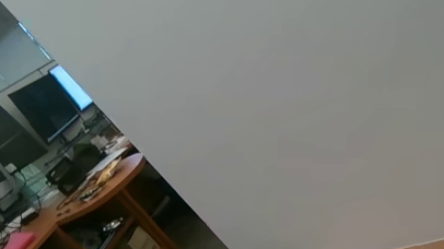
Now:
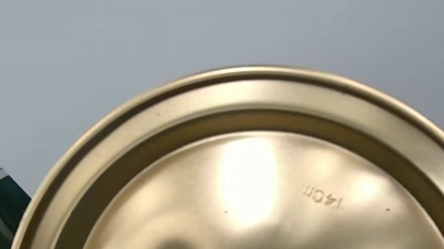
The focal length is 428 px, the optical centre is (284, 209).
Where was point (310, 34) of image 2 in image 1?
out of view
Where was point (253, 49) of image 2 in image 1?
out of view
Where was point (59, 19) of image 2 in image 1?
out of view
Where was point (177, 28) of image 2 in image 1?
out of view
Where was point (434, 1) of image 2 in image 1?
out of view
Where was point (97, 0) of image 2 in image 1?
out of view
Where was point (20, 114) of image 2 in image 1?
out of view
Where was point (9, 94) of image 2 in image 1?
out of view
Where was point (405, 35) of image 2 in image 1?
out of view
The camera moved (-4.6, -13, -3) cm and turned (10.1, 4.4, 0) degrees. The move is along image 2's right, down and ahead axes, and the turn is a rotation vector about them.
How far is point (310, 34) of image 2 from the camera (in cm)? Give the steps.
Match in image 1: out of view, so can't triangulate
Depth ≈ 37.3 cm
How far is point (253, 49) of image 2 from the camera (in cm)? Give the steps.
Match in image 1: out of view, so can't triangulate
Depth ≈ 38.8 cm
